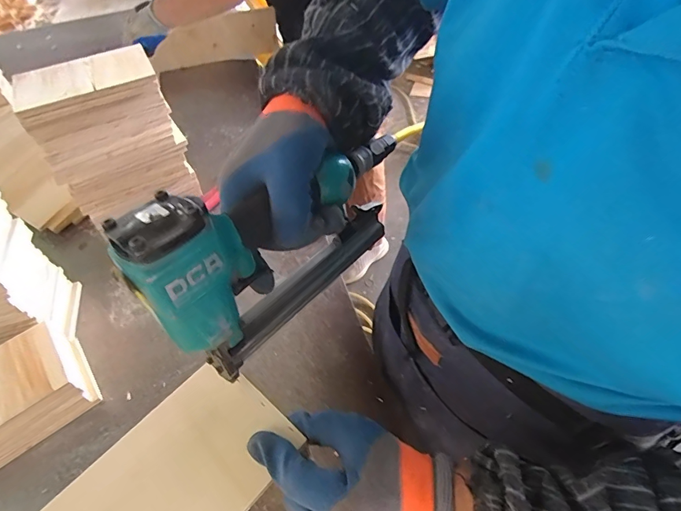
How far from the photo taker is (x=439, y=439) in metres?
0.495

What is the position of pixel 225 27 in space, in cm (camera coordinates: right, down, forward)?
(-31.6, -61.9, 112.6)

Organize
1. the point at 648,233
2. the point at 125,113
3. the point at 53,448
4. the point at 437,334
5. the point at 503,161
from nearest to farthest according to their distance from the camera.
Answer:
the point at 648,233, the point at 503,161, the point at 437,334, the point at 53,448, the point at 125,113

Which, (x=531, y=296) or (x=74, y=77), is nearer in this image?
(x=531, y=296)

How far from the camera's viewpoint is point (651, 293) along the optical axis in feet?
0.655

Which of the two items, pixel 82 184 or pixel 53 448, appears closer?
pixel 53 448

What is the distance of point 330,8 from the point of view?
0.369 m

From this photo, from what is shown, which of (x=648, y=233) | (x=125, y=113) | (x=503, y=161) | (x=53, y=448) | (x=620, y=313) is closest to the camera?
(x=648, y=233)

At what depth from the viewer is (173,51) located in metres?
1.107

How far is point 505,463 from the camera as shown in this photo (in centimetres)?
28.7

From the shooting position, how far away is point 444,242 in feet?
1.063

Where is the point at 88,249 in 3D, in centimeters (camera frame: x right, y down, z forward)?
(-45.3, -0.9, 72.3)

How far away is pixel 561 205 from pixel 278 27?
3.667ft

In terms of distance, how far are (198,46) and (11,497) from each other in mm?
1081

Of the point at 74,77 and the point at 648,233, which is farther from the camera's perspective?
the point at 74,77

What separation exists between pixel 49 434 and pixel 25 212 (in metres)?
0.444

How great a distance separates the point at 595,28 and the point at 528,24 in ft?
0.146

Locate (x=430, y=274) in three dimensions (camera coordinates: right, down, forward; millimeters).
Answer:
(76, 17, 350)

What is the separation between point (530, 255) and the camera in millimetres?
248

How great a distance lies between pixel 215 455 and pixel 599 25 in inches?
14.31

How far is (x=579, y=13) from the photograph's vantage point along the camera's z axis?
190 millimetres

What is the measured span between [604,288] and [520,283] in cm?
5.3

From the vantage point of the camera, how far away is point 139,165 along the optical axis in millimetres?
657
